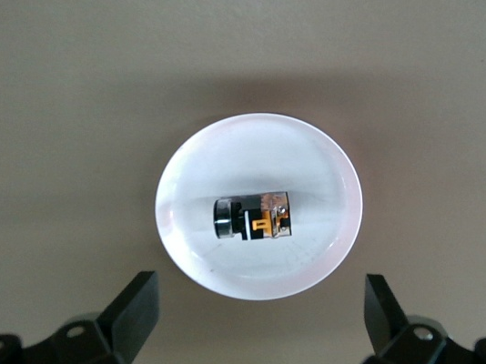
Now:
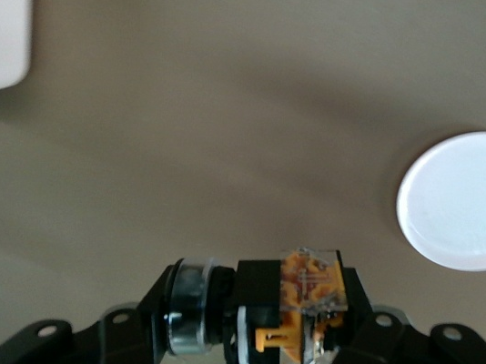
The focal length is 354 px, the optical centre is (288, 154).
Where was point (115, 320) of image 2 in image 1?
on the gripper
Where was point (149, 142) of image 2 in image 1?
out of view
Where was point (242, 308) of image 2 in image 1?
moved
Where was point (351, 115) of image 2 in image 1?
[54, 167]
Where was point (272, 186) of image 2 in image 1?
[16, 294]
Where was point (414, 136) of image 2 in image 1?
[146, 161]
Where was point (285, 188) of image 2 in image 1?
[35, 290]
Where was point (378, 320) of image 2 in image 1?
on the gripper
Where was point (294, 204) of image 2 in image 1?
[59, 302]
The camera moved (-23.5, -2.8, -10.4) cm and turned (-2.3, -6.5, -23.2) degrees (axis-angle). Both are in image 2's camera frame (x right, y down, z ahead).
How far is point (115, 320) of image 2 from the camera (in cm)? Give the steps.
In image 1: it moves with the camera, so can't triangulate
Depth ≈ 11.0 cm
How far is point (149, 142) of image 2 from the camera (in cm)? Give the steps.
In image 1: out of view, so can't triangulate
Depth ≈ 48.7 cm
